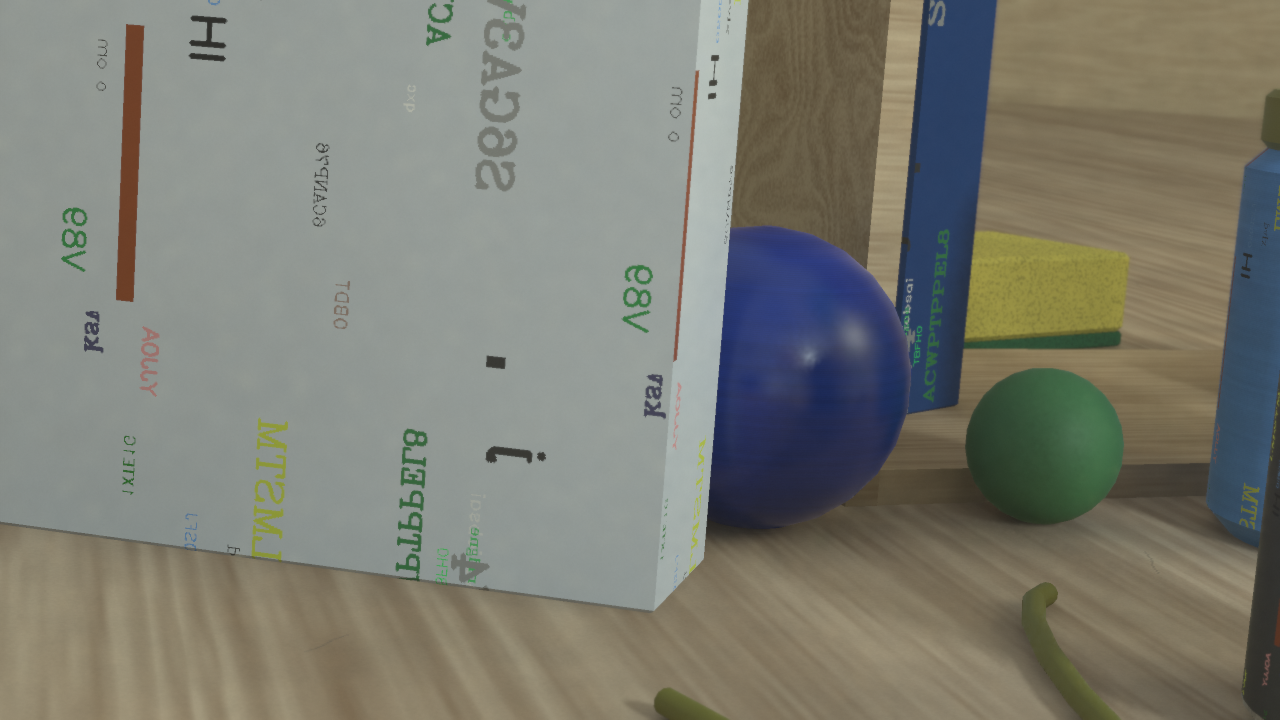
Quick check: how far is the spot at column 143, row 426 from the ball at column 1044, row 445?
Options: 21.8 cm | 36.1 cm

21.8 cm

When you look at this photo, can you tell me which of the two, the spot at column 677, row 556 or the ball at column 1044, row 445, is positioned farther away from the camera that took it?
Options: the spot at column 677, row 556 | the ball at column 1044, row 445

the ball at column 1044, row 445

If I'm looking through this camera, how far away is the spot at column 1066, row 454?
Options: 25.9 cm | 56.0 cm | 12.0 cm

56.0 cm

